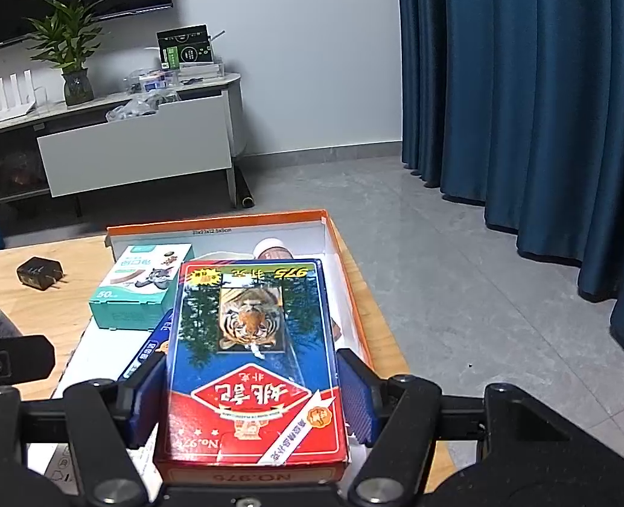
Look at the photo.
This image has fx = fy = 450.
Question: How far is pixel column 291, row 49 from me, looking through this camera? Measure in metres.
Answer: I'd estimate 1.696 m.

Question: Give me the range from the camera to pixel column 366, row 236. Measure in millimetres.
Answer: Pixel column 366, row 236 sits about 1383 mm away.

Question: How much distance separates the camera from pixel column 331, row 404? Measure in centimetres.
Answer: Close to 12.5 cm.

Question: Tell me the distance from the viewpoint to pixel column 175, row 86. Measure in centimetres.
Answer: It's roughly 138.2 cm from the lens.

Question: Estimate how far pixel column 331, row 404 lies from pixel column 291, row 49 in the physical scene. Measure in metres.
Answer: Looks like 1.797 m.

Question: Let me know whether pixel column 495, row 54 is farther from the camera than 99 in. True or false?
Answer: false

